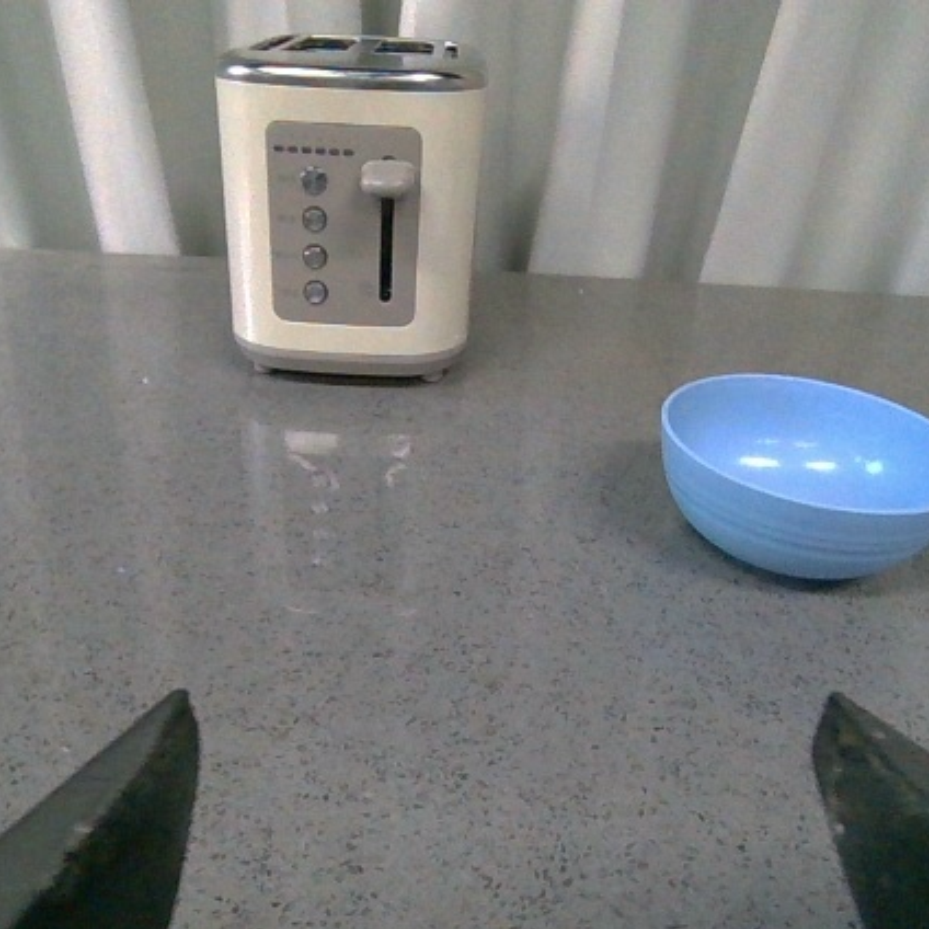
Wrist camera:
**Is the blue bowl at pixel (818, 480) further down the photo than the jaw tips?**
No.

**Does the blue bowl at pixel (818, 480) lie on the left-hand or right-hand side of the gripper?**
Right.

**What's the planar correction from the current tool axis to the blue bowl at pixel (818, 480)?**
Right by 0.192 metres / down by 0.123 metres.

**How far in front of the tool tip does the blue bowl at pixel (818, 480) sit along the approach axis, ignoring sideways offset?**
0.313 metres.

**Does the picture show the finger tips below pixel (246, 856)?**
No.

